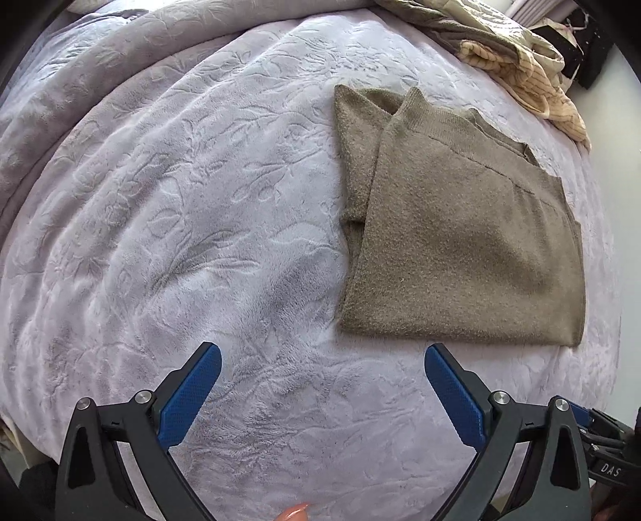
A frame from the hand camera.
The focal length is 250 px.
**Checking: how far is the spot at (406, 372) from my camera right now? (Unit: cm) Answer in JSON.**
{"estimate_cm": 17.1}

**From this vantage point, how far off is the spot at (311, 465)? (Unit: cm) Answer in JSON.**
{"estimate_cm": 14.2}

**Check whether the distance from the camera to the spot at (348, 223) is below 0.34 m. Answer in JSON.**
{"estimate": true}

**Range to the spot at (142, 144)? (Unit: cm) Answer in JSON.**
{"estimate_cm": 16.3}

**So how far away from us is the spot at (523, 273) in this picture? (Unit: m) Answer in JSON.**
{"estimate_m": 0.208}

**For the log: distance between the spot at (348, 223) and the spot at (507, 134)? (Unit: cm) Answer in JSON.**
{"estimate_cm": 33.4}

